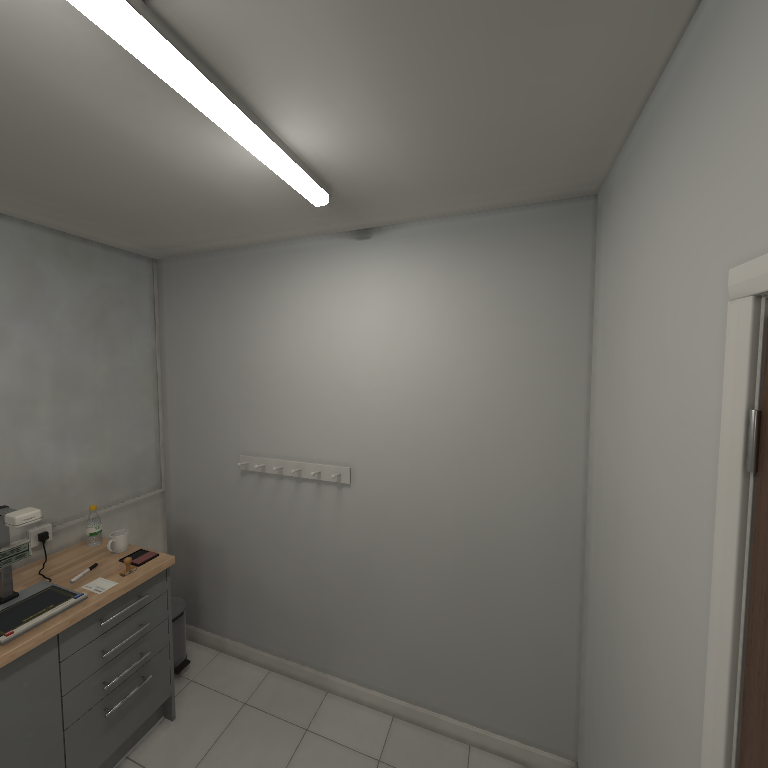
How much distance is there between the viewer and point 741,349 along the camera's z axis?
50.1 cm

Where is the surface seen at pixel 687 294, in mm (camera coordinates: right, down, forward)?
(611, -180, 678)

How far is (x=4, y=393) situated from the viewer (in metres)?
1.583

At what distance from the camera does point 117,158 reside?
1.147 meters

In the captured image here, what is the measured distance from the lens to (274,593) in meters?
2.067

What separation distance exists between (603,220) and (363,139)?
3.113 feet

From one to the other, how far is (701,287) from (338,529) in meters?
1.815

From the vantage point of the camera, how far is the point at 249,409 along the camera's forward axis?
2055mm

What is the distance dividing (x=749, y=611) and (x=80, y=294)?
2.724 metres

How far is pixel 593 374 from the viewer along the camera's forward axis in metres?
1.394

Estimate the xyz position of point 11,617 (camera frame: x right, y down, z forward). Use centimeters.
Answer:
(-143.5, 90.0, 129.9)

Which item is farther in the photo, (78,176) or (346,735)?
(346,735)

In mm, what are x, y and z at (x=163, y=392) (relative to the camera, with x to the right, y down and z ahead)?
(-1503, 58, 2297)

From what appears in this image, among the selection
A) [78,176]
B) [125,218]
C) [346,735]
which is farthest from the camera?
[346,735]

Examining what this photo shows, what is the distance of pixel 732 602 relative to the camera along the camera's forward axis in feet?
1.679

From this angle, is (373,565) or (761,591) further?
(373,565)

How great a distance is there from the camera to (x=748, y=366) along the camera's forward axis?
0.490 m

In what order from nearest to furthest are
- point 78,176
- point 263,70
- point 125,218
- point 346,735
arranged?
point 263,70 → point 78,176 → point 125,218 → point 346,735

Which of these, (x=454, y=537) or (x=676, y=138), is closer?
(x=676, y=138)

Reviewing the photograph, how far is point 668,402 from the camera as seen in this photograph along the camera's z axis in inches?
29.45

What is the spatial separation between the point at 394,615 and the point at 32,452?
2023mm

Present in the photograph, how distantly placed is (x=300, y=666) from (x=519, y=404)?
2.009 metres

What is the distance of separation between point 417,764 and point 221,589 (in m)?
1.446
